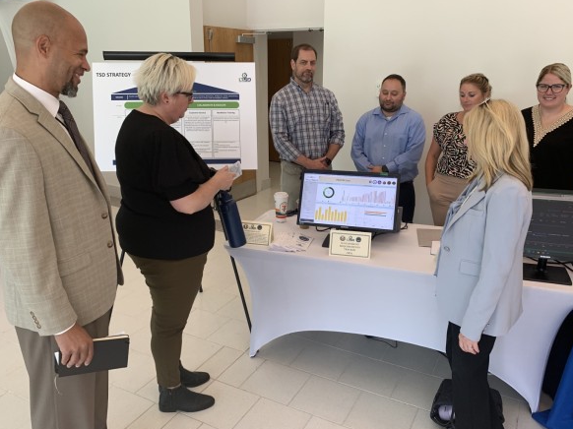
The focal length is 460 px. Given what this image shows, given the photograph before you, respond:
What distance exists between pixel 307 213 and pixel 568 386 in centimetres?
131

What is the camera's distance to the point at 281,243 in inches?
84.2

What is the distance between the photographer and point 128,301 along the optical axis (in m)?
3.13

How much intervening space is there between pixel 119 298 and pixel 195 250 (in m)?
1.61

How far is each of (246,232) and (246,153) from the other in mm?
923

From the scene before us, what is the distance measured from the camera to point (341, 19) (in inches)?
155

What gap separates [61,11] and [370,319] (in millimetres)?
1681

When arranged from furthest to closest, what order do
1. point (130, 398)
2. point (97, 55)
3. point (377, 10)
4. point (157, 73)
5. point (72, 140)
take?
point (97, 55), point (377, 10), point (130, 398), point (157, 73), point (72, 140)

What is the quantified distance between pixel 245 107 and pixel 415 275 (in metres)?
1.62

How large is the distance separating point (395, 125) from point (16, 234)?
2.53 metres

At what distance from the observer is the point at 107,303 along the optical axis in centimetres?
144

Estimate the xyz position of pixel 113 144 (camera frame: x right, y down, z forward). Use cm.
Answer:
(-115, -47, 307)

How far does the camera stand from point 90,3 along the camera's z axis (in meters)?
5.39

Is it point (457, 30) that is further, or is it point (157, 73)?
point (457, 30)

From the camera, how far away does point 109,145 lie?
10.2ft

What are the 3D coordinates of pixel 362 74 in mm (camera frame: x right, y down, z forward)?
(664, -1219, 3946)

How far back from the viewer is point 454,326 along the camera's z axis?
1637 millimetres

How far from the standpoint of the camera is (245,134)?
2.95 m

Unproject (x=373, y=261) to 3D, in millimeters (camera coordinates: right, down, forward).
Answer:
(377, 202, 1975)

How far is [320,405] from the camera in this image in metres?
2.10

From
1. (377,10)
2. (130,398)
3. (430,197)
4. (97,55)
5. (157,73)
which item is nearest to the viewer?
(157,73)

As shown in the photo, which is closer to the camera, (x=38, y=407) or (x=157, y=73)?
(x=38, y=407)

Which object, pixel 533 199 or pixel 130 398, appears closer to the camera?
pixel 533 199
